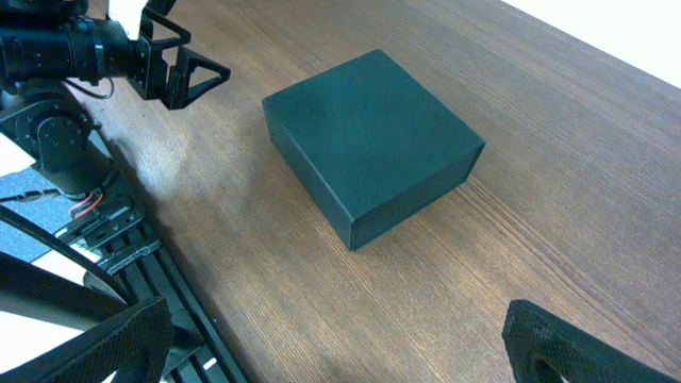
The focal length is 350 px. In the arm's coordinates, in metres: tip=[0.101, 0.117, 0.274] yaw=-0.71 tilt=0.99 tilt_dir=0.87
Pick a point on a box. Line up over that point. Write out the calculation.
Box: pixel (367, 144)
Where the gripper would land: (340, 382)
Gap right in the image ≈ 0.031 m
Gap up in the image ≈ 0.231 m
Image right, in the arm's axes = (cos(yaw), sin(yaw)) = (cos(-0.71), sin(-0.71)) = (0.758, -0.652)
Image up, in the arm's axes = (-sin(yaw), cos(yaw)) = (0.652, 0.758)
Move = gap right × image right + gap up × image up = 0.031 × (0.758, -0.652) + 0.231 × (0.652, 0.758) = (0.174, 0.155) m
New position = tip + move = (0.101, 0.117) + (0.174, 0.155) = (0.275, 0.272) m
Length of the move = √(0.174² + 0.155²) = 0.233 m
Lined up before the move (within 0.02 m)? 0.233 ≥ 0.02, so no
